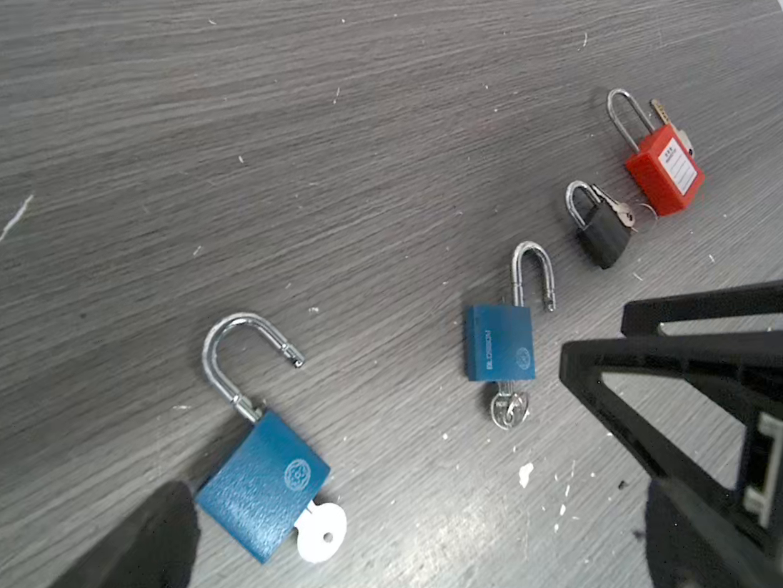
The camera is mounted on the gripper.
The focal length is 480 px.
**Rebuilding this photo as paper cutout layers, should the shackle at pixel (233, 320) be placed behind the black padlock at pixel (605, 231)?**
No.

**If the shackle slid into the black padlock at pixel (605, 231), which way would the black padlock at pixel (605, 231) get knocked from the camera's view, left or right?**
Right.

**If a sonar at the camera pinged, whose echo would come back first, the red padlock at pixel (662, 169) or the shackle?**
The shackle.

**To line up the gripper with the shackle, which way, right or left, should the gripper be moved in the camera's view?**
Left.

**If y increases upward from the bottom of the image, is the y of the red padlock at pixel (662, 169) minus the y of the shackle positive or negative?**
Positive.

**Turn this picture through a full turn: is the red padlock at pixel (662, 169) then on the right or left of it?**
Right.

